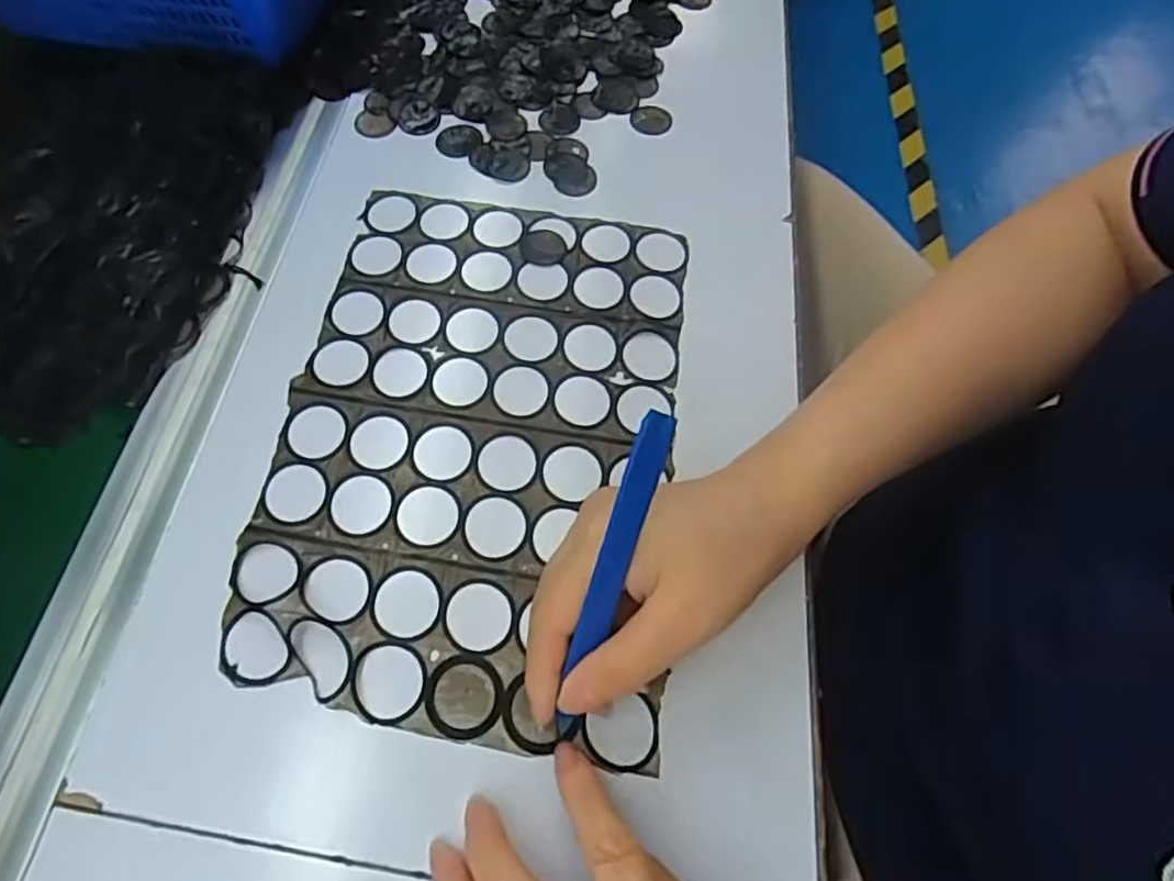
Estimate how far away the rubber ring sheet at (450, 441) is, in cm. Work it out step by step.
Edges: (553, 212), (376, 728)
Physical size across the view ≈ 28.1 cm
Size in pixels = √((553 - 376)² + (728 - 212)²) = 546 px
Focal length ≈ 710 px
Distance = focal length · physical size / size in pixels = 710 · 28.1 / 546 = 36.5 cm
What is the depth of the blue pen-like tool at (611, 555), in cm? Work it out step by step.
Edges: (665, 411), (557, 736)
Physical size across the view ≈ 12.9 cm
Size in pixels = √((665 - 557)² + (736 - 411)²) = 342 px
Distance = focal length · physical size / size in pixels = 710 · 12.9 / 342 = 26.8 cm
